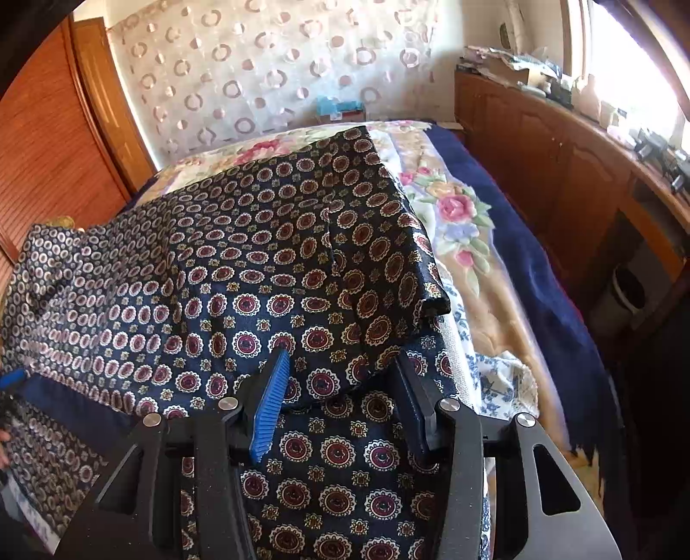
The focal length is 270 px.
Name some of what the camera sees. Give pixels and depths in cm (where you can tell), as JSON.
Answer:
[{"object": "wooden door", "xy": [48, 142]}, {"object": "dark blue blanket", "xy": [531, 259], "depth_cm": 46.3}, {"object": "wooden cabinet", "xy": [561, 164]}, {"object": "floral quilt", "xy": [457, 216], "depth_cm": 59.4}]

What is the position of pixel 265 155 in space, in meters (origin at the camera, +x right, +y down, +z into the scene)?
(-0.299, -0.535, 0.971)

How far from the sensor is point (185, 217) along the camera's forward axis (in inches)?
8.00

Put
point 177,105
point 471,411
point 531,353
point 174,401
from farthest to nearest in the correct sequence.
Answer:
point 177,105 > point 531,353 > point 174,401 > point 471,411

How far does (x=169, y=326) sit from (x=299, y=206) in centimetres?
12.1

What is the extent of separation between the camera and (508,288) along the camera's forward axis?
429 mm

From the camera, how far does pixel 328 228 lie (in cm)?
16.2

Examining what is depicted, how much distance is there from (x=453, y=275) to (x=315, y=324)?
423 millimetres

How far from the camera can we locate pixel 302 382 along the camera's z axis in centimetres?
11.4

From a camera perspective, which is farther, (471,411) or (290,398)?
(290,398)

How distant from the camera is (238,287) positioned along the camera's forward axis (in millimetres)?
150

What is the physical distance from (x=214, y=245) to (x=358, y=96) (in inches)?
73.44

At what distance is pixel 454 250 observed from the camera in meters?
0.526

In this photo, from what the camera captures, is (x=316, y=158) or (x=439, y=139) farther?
(x=439, y=139)

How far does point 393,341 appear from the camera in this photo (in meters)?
0.113

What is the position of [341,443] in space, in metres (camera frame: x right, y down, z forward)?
(0.001, 0.069, 0.101)

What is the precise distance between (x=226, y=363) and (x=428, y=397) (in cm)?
9.8

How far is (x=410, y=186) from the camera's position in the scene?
699mm
